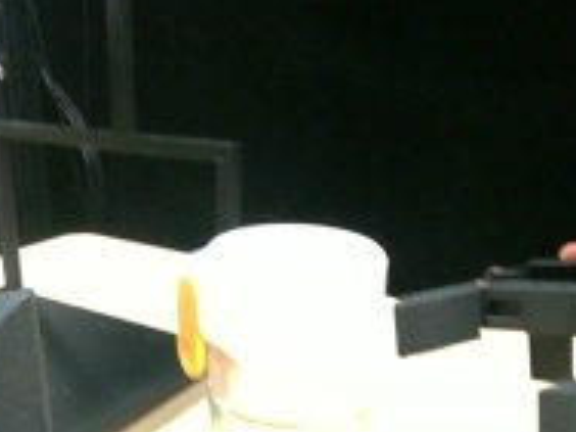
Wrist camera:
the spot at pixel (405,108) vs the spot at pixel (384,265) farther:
the spot at pixel (405,108)
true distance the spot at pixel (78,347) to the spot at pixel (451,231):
84.2 centimetres
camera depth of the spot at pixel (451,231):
112.5 centimetres
